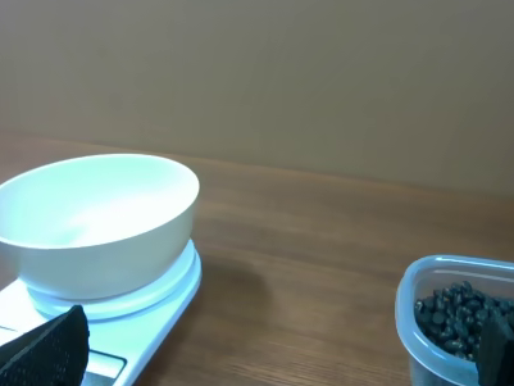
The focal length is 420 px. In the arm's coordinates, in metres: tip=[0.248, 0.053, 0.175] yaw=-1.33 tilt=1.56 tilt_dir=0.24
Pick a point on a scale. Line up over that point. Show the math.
Scale: at (133, 317)
Spot straight below the gripper: below the image
Gap right in the image ≈ -0.118 m
Gap up in the image ≈ 0.176 m
Image right, in the arm's axes = (cos(yaw), sin(yaw)) = (cos(-1.33), sin(-1.33)) = (0.238, -0.971)
Image up, in the arm's axes = (-sin(yaw), cos(yaw)) = (0.971, 0.238)
Move = gap right × image right + gap up × image up = -0.118 × (0.238, -0.971) + 0.176 × (0.971, 0.238) = (0.143, 0.156) m
Goal = tip + move = (0.248, 0.053) + (0.143, 0.156) = (0.391, 0.209) m
Length of the move = √(0.143² + 0.156²) = 0.212 m
Lined up already (within 0.02 m)? 0.212 ≥ 0.02, so no
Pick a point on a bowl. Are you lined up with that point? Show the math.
Bowl: at (85, 221)
Spot straight below the gripper: below the image
Gap right in the image ≈ -0.198 m
Gap up in the image ≈ 0.277 m
Image right, in the arm's axes = (cos(yaw), sin(yaw)) = (cos(-1.33), sin(-1.33)) = (0.238, -0.971)
Image up, in the arm's axes = (-sin(yaw), cos(yaw)) = (0.971, 0.238)
Move = gap right × image right + gap up × image up = -0.198 × (0.238, -0.971) + 0.277 × (0.971, 0.238) = (0.222, 0.258) m
Goal = tip + move = (0.248, 0.053) + (0.222, 0.258) = (0.470, 0.311) m
Length of the move = √(0.222² + 0.258²) = 0.340 m
Lined up (within 0.02 m)? 0.340 ≥ 0.02, so no
